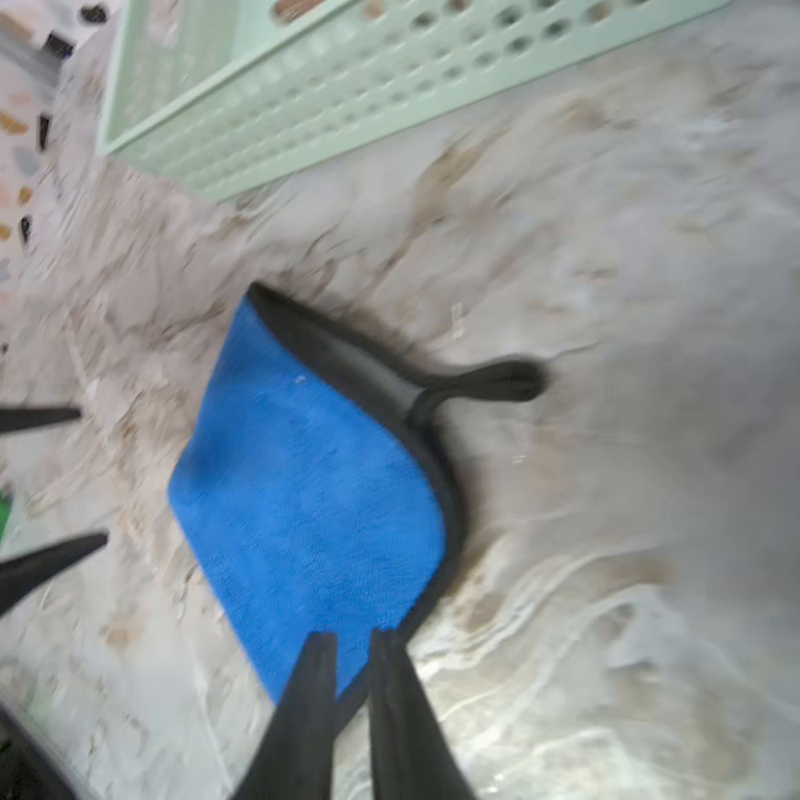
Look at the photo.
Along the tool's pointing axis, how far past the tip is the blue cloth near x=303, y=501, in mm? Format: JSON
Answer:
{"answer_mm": 114}
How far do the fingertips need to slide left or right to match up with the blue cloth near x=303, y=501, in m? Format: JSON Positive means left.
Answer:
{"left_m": 0.026}
